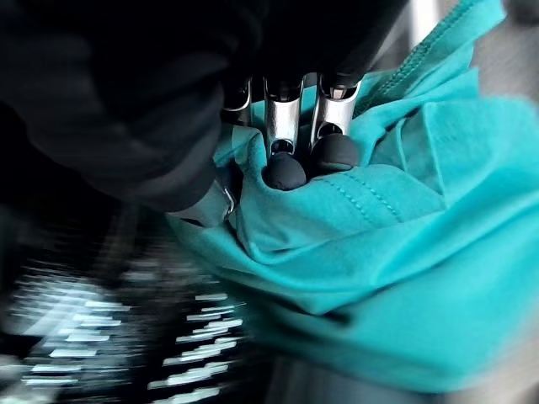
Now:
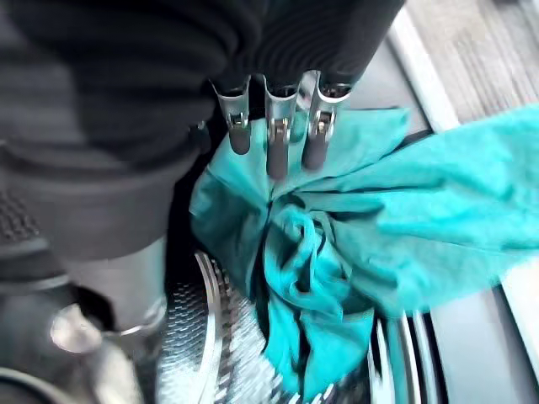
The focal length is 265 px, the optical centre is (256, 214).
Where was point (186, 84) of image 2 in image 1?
on the gripper
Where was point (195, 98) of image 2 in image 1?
on the gripper
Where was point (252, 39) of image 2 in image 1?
on the gripper
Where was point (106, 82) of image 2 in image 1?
on the gripper
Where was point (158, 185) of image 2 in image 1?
on the gripper
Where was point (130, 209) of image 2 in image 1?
on the gripper
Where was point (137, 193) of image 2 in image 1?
on the gripper
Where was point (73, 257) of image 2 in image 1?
moved
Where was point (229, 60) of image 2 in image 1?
on the gripper
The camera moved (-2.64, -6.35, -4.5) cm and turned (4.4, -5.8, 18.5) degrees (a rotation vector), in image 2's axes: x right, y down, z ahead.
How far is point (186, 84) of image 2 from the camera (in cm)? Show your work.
Match in image 1: it moves with the camera, so can't triangulate
Estimated depth ≈ 5.4 cm
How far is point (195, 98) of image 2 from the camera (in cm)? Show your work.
Match in image 1: it moves with the camera, so can't triangulate
Estimated depth ≈ 5.8 cm
